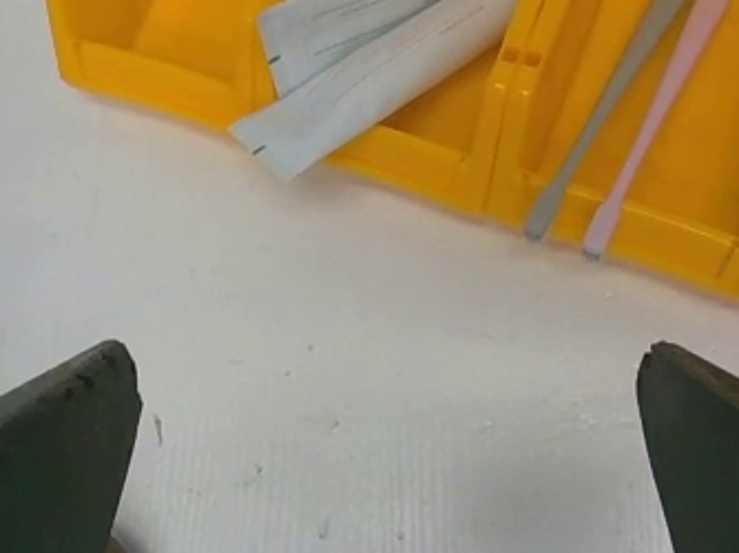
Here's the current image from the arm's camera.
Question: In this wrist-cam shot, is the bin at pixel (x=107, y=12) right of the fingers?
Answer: no

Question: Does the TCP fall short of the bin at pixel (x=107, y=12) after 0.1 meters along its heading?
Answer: yes

